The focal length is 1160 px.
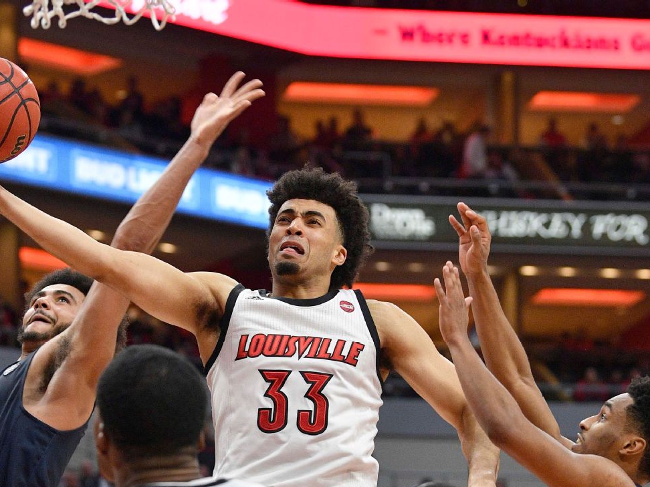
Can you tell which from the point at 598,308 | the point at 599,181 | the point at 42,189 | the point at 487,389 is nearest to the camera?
the point at 487,389

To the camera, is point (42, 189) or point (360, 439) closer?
point (360, 439)

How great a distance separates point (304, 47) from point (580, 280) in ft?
28.0

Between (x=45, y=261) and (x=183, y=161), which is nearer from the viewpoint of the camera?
(x=183, y=161)

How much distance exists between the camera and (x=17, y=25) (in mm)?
22258

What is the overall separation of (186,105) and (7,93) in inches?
877

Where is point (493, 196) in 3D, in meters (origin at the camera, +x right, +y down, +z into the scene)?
(3.22, -0.91, 22.39)

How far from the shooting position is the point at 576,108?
29621 mm

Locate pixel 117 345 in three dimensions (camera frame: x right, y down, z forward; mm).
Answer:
(-956, 468, 5330)

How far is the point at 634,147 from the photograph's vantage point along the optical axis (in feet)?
88.5

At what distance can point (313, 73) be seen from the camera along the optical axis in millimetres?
27004

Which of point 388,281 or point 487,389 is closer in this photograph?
point 487,389

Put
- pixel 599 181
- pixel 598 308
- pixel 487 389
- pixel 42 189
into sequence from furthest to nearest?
1. pixel 598 308
2. pixel 599 181
3. pixel 42 189
4. pixel 487 389

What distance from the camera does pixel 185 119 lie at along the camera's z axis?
2539 centimetres

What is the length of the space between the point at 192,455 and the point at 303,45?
21.4 meters

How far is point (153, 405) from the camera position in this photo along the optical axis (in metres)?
2.96

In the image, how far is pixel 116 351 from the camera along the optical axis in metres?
5.48

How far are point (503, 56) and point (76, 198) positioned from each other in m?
9.98

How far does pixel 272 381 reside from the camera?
428 centimetres

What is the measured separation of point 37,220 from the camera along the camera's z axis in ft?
13.2

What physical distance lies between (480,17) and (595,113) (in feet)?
20.8

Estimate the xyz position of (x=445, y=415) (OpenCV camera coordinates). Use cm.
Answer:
(48, 68, 464)

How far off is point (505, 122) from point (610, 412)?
22.8 metres
